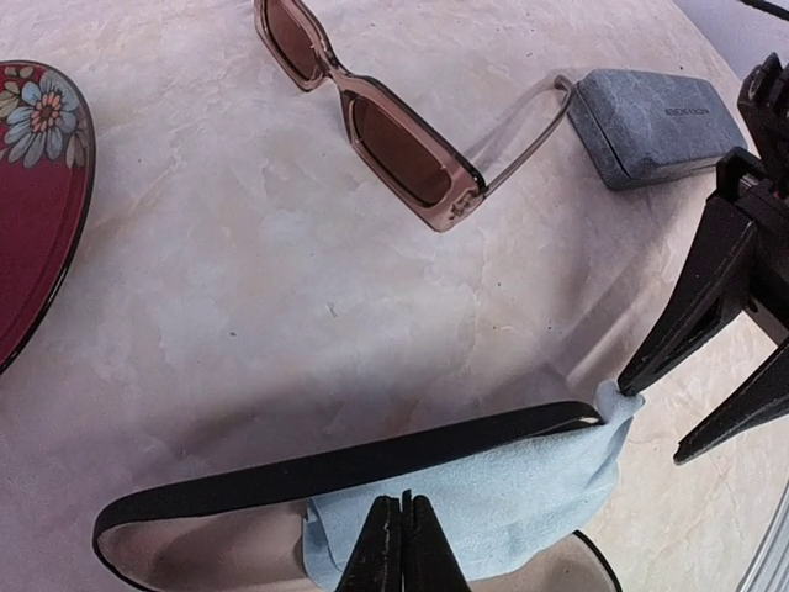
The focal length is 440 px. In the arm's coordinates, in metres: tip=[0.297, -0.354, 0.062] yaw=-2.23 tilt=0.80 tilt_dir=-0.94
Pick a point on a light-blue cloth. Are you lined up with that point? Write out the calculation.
Light-blue cloth: pixel (506, 502)
Where the gripper would land, going straight down: (359, 485)
Error right in the picture ~ 0.042 m
Error up in the picture ~ -0.005 m
Picture right, in the arm's axes = (cos(yaw), sin(yaw)) = (cos(-2.23), sin(-2.23)) = (-0.612, -0.790)
Picture up, in the arm's axes = (-sin(yaw), cos(yaw)) = (0.790, -0.612)
Move = error right * picture right + error up * picture up = 0.042 * (-0.612, -0.790) + (-0.005) * (0.790, -0.612) = (-0.030, -0.030) m
Target = tip + move = (0.297, -0.354) + (-0.030, -0.030) = (0.267, -0.384) m
Length of the move = sqrt((-0.030)**2 + (-0.030)**2) = 0.042 m
Lined up (within 0.02 m)? 0.042 >= 0.02, so no
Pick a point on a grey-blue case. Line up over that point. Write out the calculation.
Grey-blue case: pixel (650, 128)
Where the gripper would land, going straight down: (359, 485)
Error right in the picture ~ 0.148 m
Error up in the picture ~ 0.162 m
Picture right, in the arm's axes = (cos(yaw), sin(yaw)) = (cos(-2.23), sin(-2.23)) = (-0.612, -0.790)
Picture up, in the arm's axes = (-sin(yaw), cos(yaw)) = (0.790, -0.612)
Move = error right * picture right + error up * picture up = 0.148 * (-0.612, -0.790) + 0.162 * (0.790, -0.612) = (0.037, -0.216) m
Target = tip + move = (0.297, -0.354) + (0.037, -0.216) = (0.334, -0.570) m
Length of the move = sqrt(0.037**2 + (-0.216)**2) = 0.219 m
Lined up to begin with (within 0.02 m)? 0.219 >= 0.02, so no
